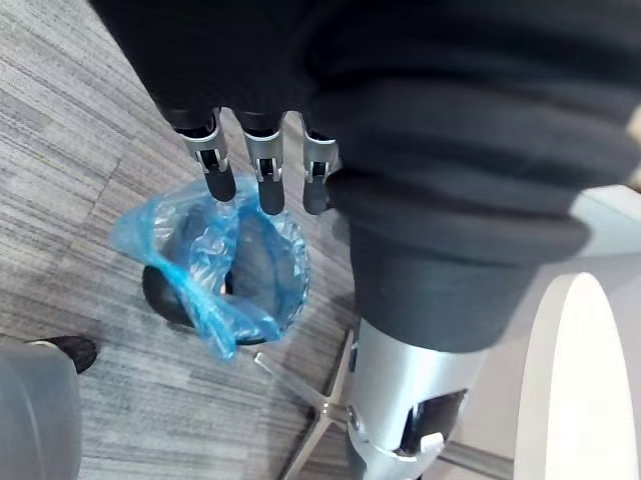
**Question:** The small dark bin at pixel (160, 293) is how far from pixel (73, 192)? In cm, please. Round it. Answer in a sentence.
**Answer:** Going straight from pixel (73, 192) to the small dark bin at pixel (160, 293) covers 22 cm.

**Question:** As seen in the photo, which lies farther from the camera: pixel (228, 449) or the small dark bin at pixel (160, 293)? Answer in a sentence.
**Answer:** Comparing how far pixel (228, 449) and the small dark bin at pixel (160, 293) are from the camera, the farther is pixel (228, 449).

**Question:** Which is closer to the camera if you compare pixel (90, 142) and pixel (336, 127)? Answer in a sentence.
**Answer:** Of pixel (90, 142) and pixel (336, 127), the camera is closer to pixel (336, 127).

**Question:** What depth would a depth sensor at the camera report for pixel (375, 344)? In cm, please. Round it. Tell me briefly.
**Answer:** Pixel (375, 344) lies at roughly 8 cm from the camera.

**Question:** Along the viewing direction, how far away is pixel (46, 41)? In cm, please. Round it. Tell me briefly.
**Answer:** Looking through the camera, pixel (46, 41) is about 51 cm away.

